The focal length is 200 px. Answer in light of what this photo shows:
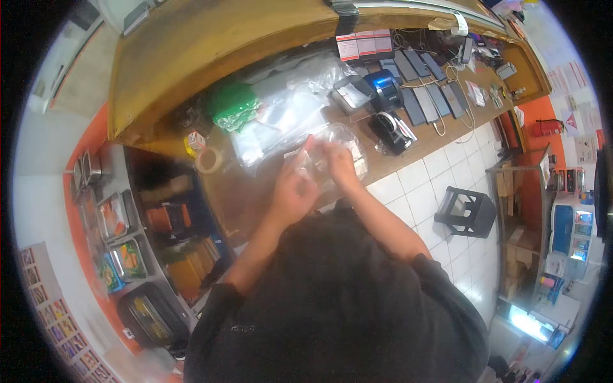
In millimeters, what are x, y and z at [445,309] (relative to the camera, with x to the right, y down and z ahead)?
(292, 257, 296)

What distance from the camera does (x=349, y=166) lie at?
0.424 m

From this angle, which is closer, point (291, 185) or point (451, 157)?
point (291, 185)

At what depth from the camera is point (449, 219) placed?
153.9 cm

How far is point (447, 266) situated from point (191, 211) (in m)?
2.585

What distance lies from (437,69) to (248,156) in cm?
98.5

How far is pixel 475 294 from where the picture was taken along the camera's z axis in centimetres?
179.5

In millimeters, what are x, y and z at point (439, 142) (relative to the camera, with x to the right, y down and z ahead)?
(557, -219, 704)

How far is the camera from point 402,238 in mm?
377

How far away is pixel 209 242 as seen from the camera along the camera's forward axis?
4.212 ft

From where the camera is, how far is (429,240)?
1.648m

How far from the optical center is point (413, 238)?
1.243ft

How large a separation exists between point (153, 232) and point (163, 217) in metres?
0.146

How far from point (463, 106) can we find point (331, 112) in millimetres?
714

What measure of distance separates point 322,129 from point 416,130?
1.290ft

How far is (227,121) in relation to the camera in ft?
1.797

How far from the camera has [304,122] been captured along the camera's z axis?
645mm

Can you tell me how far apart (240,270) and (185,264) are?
2.892 ft

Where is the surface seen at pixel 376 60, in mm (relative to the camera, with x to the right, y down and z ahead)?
(264, -549, 645)
